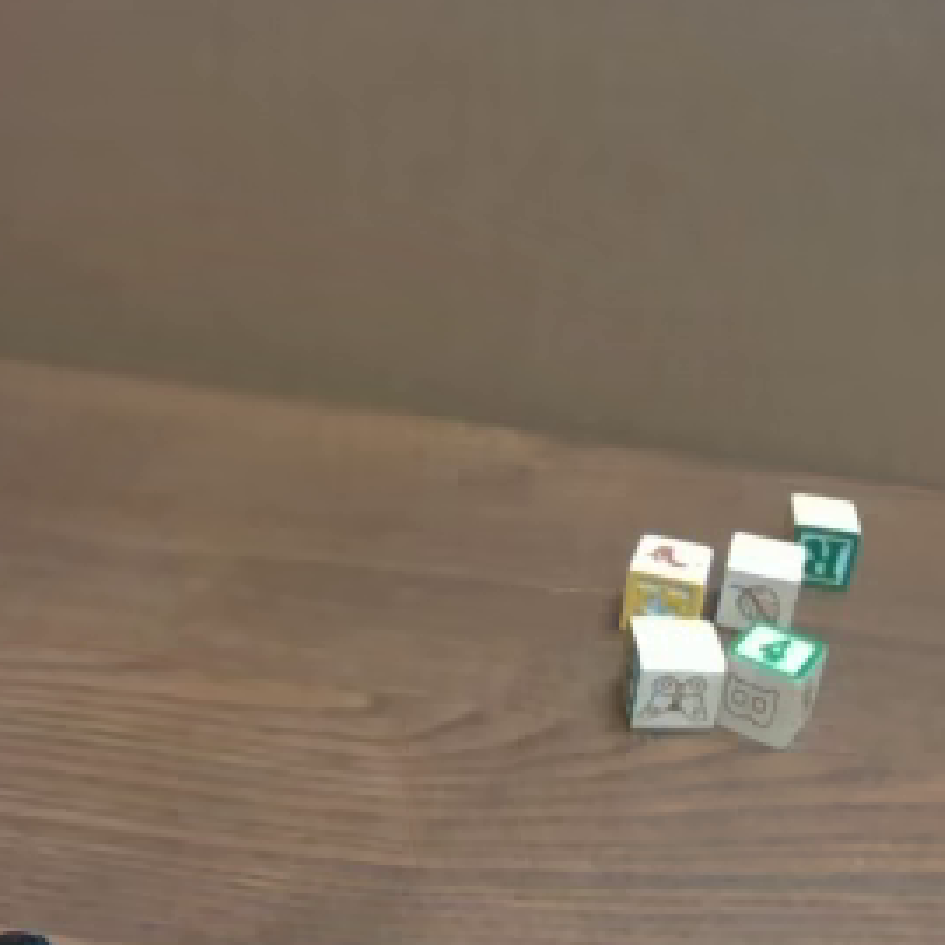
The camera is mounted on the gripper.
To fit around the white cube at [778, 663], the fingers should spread 30 millimeters.
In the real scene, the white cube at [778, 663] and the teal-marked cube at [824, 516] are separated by 130 millimeters, point to point.
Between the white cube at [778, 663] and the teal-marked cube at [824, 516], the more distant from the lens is the teal-marked cube.
